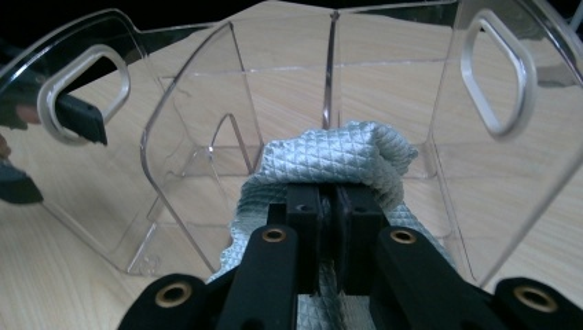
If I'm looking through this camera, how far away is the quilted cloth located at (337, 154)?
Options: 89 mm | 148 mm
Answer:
89 mm
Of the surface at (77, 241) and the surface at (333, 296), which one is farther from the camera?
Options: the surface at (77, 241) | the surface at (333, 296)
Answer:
the surface at (77, 241)
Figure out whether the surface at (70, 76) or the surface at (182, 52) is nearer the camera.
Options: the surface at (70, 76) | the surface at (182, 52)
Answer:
the surface at (70, 76)
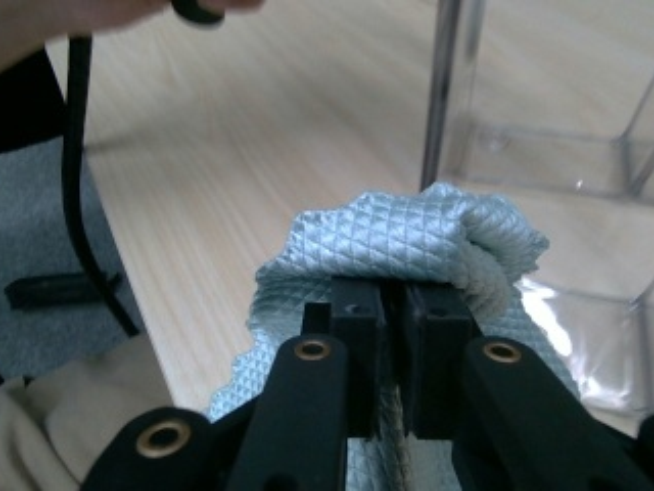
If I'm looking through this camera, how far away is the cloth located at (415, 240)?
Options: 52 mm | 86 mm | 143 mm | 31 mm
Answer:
86 mm
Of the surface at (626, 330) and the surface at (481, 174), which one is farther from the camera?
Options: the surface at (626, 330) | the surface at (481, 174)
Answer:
the surface at (481, 174)
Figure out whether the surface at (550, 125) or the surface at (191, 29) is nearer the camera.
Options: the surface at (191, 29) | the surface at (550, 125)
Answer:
the surface at (550, 125)
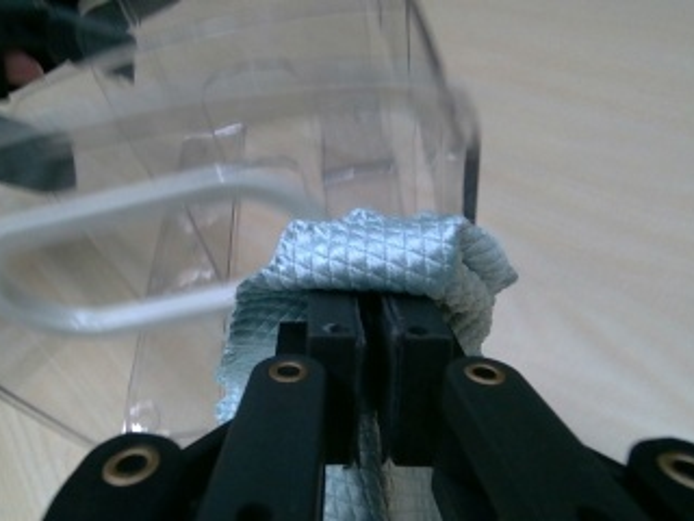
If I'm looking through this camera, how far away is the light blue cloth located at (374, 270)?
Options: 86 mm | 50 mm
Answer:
86 mm
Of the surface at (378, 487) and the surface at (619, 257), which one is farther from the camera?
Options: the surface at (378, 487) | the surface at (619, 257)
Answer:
the surface at (619, 257)
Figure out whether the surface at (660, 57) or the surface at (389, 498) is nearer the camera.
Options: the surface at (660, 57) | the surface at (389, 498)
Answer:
the surface at (389, 498)
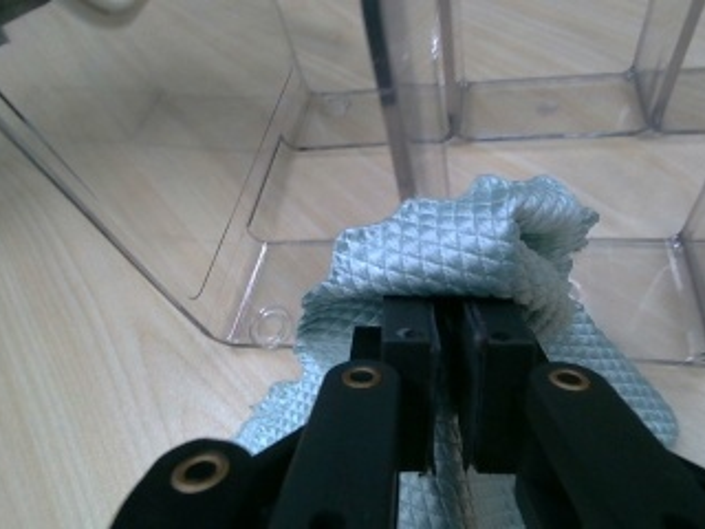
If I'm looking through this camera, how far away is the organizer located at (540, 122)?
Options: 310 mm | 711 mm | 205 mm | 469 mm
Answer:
205 mm
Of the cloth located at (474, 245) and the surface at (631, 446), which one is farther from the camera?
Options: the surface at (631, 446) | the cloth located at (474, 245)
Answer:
the cloth located at (474, 245)
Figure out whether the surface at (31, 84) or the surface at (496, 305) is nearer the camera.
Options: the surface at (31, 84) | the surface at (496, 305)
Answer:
the surface at (496, 305)
